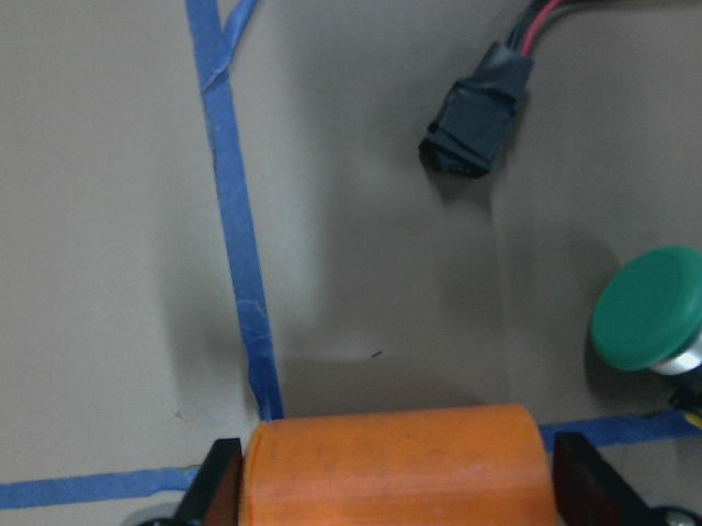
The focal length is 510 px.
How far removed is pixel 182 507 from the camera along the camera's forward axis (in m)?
0.11

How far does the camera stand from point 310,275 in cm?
16.6

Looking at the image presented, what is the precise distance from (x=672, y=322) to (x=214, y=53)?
0.15 m

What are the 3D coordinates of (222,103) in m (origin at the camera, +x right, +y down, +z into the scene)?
(-0.042, -0.051, 0.161)

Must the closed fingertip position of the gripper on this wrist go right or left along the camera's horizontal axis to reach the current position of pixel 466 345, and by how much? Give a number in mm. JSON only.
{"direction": "right", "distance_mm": 25}

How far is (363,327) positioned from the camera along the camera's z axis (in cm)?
16.8

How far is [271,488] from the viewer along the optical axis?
0.13 meters

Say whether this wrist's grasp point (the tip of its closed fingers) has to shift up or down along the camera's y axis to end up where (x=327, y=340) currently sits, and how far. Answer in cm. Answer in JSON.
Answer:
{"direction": "up", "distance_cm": 3.2}

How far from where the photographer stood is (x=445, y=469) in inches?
5.10

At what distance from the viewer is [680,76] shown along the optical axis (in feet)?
0.51

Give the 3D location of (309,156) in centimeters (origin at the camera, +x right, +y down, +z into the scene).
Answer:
(-1.4, -3.5, 16.2)

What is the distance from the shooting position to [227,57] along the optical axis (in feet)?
0.52

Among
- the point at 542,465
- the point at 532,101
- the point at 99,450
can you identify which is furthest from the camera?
the point at 99,450

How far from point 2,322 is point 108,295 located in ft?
0.13

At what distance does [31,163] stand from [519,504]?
0.583 ft

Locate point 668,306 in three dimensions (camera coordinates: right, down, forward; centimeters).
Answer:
(8.1, 1.1, 13.2)

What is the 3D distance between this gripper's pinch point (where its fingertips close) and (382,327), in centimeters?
3.8

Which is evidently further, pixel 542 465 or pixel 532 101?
pixel 532 101

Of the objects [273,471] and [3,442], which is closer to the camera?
[273,471]

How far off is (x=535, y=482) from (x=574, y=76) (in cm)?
11.8

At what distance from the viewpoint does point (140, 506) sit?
179mm

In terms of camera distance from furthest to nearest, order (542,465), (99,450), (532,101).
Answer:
(99,450) → (532,101) → (542,465)

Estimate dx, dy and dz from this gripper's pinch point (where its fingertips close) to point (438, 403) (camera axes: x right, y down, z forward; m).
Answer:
(0.016, -0.011, 0.010)

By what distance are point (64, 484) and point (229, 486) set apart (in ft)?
0.29

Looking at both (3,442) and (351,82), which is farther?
(3,442)

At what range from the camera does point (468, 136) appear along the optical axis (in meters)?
0.14

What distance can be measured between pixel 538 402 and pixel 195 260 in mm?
123
